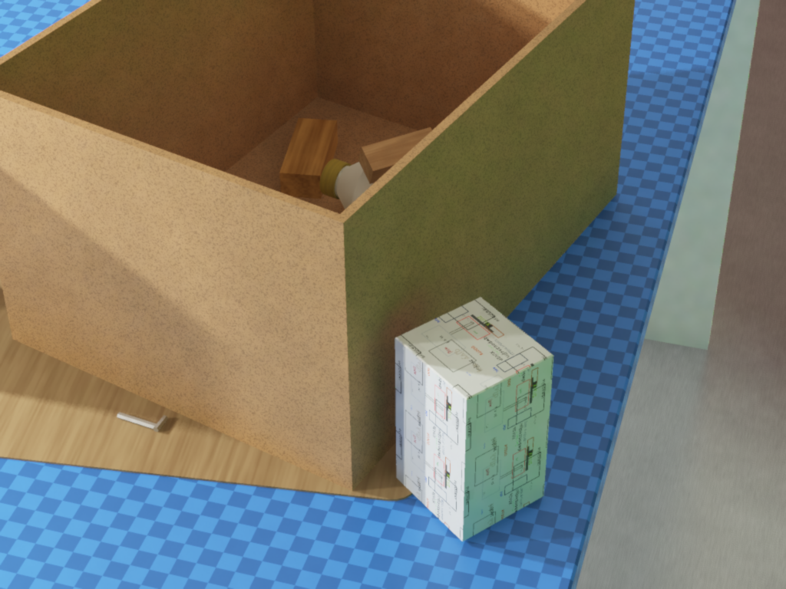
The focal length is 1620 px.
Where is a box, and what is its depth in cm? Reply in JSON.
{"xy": [472, 416], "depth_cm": 97.0}
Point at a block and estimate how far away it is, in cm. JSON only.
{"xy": [308, 157], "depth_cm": 133.5}
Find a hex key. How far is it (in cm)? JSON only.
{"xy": [143, 422], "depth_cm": 112.0}
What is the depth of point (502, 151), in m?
1.10
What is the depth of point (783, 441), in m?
2.14
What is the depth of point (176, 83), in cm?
125.7
